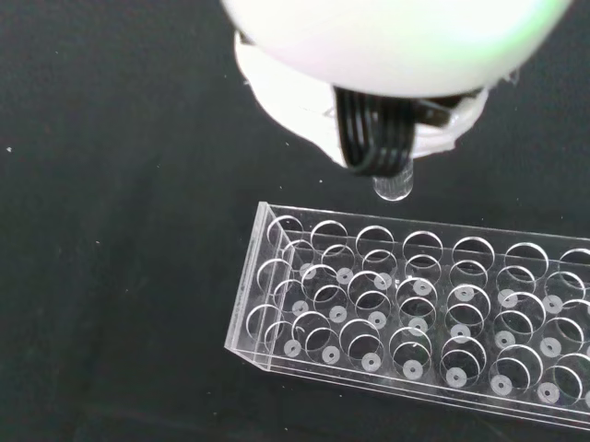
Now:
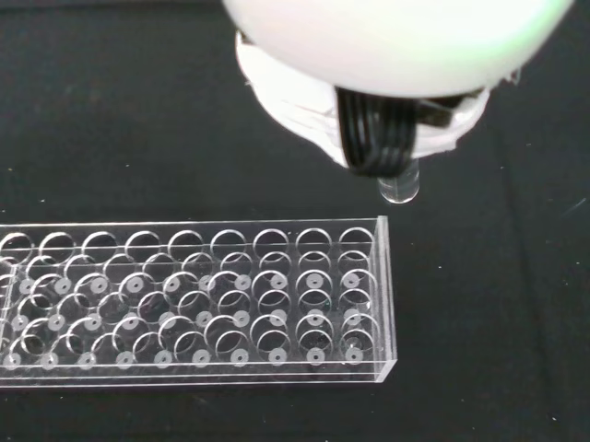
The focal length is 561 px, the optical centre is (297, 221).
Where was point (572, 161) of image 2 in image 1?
out of view
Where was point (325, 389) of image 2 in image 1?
out of view
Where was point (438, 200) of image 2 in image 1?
out of view
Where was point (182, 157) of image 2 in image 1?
[477, 149]
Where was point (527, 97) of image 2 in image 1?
out of view
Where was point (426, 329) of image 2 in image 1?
out of view
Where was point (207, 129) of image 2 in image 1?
[507, 119]
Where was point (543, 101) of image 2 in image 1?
out of view
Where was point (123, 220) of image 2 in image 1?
[409, 213]
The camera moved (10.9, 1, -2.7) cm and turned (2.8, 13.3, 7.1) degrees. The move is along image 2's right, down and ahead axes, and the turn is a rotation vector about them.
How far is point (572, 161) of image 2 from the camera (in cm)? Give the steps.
Match in image 1: out of view, so can't triangulate
Depth ≈ 41.1 cm
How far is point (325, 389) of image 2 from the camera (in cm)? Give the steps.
Match in image 1: out of view, so can't triangulate
Depth ≈ 34.7 cm
